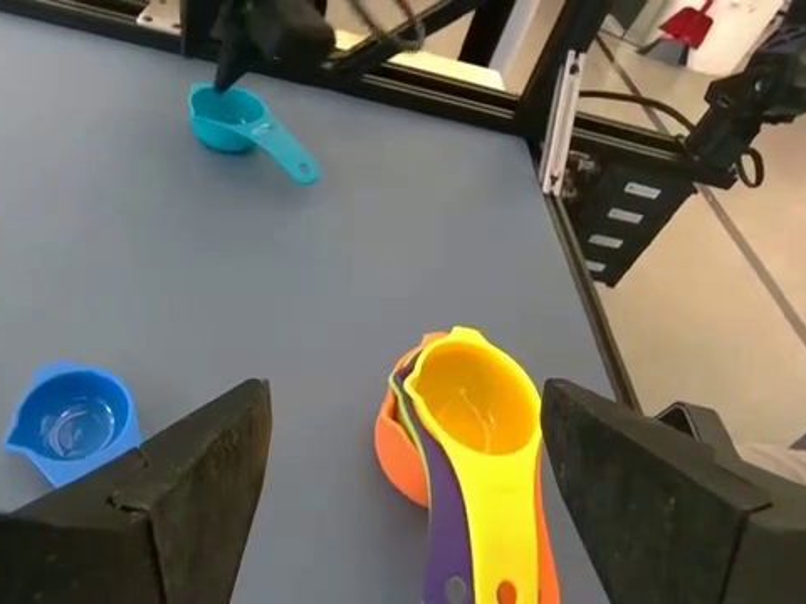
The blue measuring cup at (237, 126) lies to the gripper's left.
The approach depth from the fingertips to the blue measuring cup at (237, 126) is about 38 cm.
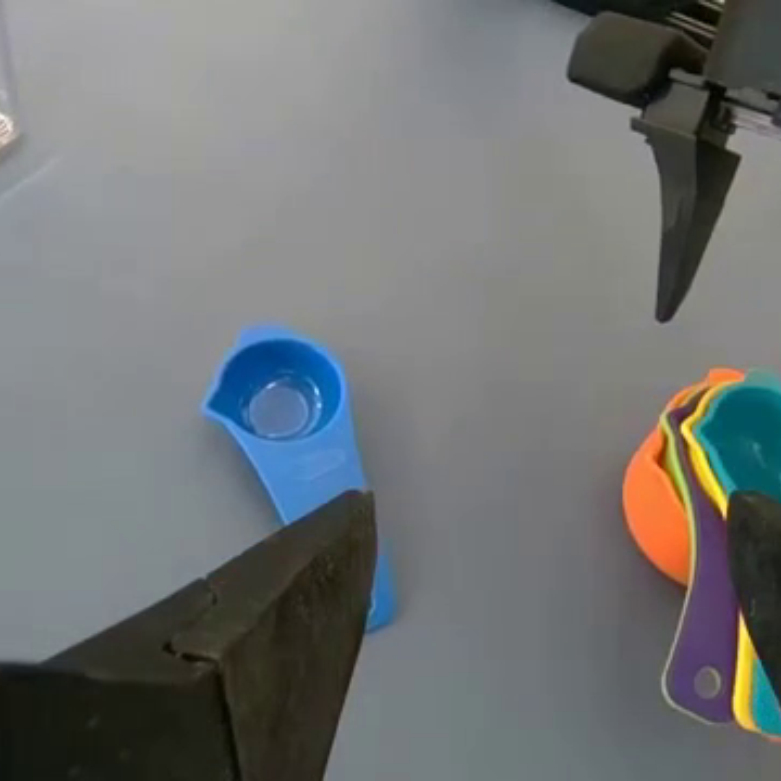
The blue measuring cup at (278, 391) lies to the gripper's left.
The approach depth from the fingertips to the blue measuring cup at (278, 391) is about 20 cm.
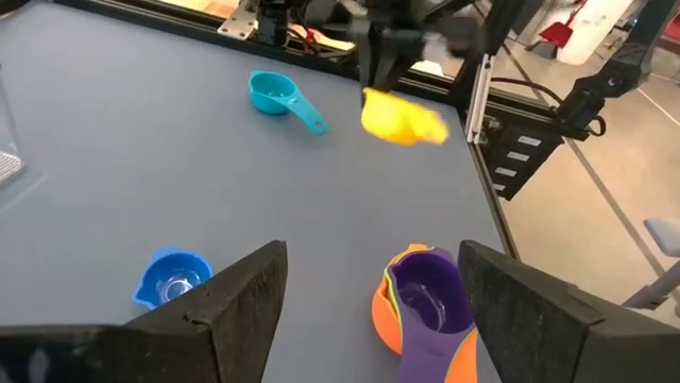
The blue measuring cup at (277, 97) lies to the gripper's left.
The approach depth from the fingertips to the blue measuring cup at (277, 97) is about 38 cm.
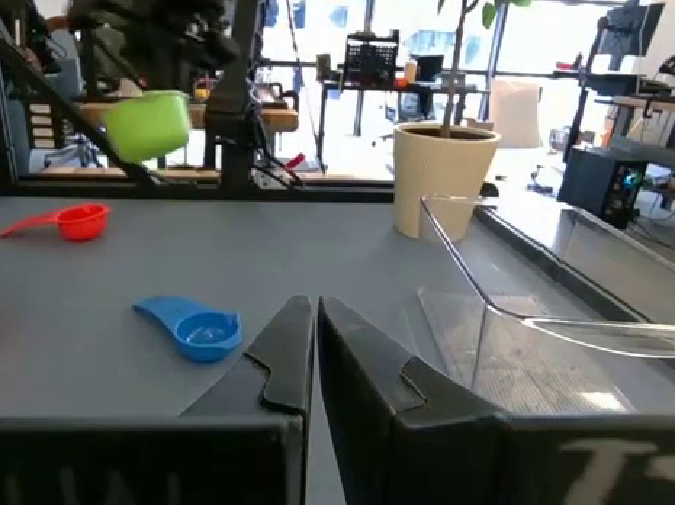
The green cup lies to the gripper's left.
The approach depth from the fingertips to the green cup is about 30 cm.
